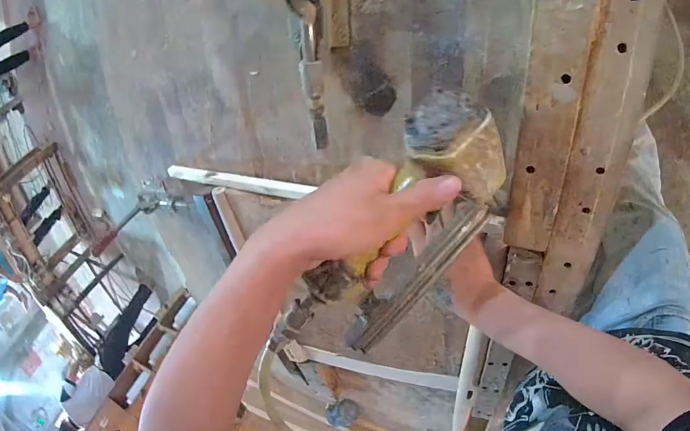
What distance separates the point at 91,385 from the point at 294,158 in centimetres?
298.6

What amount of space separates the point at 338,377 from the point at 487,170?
29.38 inches

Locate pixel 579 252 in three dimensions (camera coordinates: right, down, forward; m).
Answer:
(0.258, 0.041, 0.385)

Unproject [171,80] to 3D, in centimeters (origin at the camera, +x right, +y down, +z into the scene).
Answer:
(-28.7, -20.9, 56.7)

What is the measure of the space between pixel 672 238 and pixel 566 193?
227 mm

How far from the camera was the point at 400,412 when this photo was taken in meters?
0.899

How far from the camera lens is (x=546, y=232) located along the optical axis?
1.237 feet

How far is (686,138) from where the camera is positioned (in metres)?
0.794

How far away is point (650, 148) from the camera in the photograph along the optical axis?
614mm

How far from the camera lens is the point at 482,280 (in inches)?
16.95

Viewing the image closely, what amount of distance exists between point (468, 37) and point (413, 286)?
0.848 feet

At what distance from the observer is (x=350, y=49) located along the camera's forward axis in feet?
1.390

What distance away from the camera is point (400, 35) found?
39.2 centimetres

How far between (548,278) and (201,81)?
54.8 centimetres

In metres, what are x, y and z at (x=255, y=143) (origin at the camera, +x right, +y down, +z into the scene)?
(-0.137, -0.105, 0.581)

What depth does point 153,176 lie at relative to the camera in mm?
762

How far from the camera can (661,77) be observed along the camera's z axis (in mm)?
718

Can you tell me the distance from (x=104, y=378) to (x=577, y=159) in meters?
3.306
